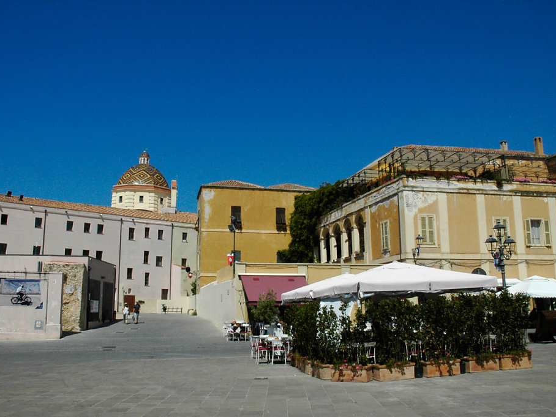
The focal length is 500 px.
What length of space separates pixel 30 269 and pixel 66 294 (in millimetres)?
3341

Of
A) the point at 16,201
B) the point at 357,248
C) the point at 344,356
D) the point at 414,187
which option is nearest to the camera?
the point at 344,356

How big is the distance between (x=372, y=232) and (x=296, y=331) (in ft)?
59.8

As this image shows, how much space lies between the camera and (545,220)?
2880 cm

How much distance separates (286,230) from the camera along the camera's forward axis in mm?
41864

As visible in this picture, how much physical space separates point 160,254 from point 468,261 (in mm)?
35641

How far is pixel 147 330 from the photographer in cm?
2834

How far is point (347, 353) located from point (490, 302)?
3505 millimetres

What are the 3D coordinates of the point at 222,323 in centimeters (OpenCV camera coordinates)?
(-307, 634, 2778)

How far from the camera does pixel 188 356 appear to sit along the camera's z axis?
52.1 feet

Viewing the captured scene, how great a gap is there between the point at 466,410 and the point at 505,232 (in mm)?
21184

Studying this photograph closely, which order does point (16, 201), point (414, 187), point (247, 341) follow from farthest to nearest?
point (16, 201), point (414, 187), point (247, 341)

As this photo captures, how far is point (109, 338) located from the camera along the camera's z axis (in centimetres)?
2370

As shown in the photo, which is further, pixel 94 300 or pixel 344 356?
pixel 94 300

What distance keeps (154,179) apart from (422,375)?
63966mm

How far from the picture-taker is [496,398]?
25.7ft

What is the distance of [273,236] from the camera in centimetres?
4153

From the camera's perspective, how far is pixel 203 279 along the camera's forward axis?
40240 mm

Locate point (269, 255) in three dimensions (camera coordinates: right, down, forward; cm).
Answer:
(-68, 381, 4109)

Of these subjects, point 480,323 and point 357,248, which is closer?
point 480,323

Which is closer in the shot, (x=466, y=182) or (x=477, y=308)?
(x=477, y=308)

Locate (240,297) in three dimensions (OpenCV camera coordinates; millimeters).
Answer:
(-1886, 4442, 25110)

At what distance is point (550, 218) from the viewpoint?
29.0m
